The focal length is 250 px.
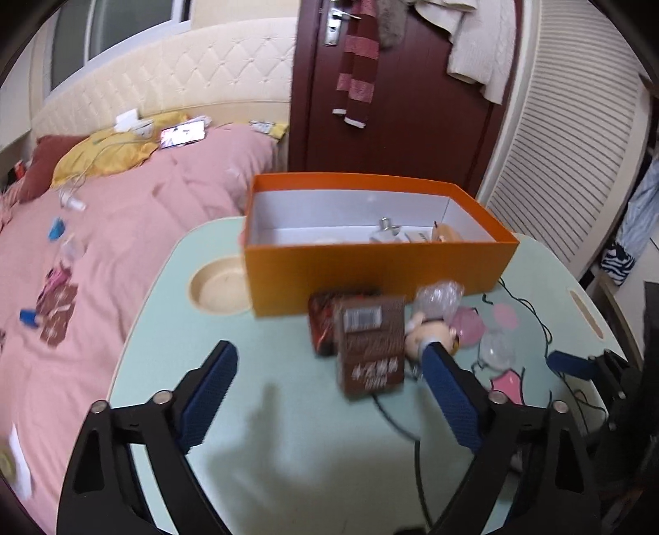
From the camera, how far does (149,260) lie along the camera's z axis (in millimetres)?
297

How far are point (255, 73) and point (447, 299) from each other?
921 millimetres

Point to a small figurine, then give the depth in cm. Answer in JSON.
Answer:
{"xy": [433, 336], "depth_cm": 15.0}

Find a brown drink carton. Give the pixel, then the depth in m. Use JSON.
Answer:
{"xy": [371, 346], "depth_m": 0.137}

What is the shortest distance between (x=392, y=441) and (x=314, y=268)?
121mm

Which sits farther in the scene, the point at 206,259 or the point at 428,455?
the point at 206,259

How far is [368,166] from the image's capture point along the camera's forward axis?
2.941 feet

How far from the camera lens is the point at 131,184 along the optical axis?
1.501ft

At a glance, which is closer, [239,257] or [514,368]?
[514,368]

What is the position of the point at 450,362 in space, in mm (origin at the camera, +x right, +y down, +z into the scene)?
(48, 34, 87)

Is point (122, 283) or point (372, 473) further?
point (122, 283)

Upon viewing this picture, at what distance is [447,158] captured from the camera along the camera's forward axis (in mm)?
838

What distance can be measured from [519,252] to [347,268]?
31.6 centimetres

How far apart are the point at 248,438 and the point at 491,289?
0.258m

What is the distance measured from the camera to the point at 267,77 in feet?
2.156

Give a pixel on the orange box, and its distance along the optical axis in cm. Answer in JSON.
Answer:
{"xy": [371, 264], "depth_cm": 16.7}

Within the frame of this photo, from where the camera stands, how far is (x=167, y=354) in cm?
15.5

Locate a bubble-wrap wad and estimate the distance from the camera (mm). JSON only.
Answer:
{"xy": [439, 298], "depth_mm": 173}

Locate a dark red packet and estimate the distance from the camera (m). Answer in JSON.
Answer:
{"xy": [323, 325], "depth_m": 0.158}

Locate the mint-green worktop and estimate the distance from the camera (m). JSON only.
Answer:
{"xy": [264, 412], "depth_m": 0.136}

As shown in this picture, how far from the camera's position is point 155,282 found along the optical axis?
208 millimetres

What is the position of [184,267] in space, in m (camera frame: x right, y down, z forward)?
(-0.143, -0.009, 0.227)

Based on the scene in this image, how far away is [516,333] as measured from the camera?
19.1 centimetres
